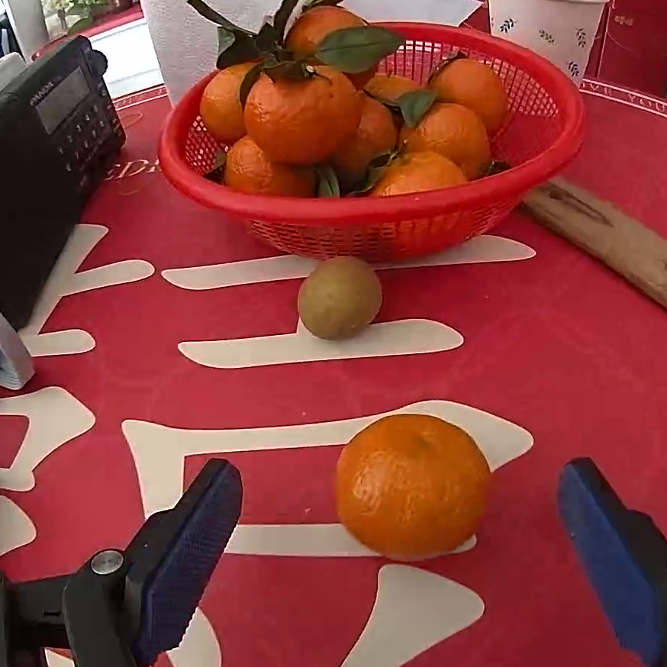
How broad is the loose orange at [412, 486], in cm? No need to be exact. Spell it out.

Four centimetres

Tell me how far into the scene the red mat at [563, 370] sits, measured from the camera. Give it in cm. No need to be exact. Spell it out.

Fifteen centimetres

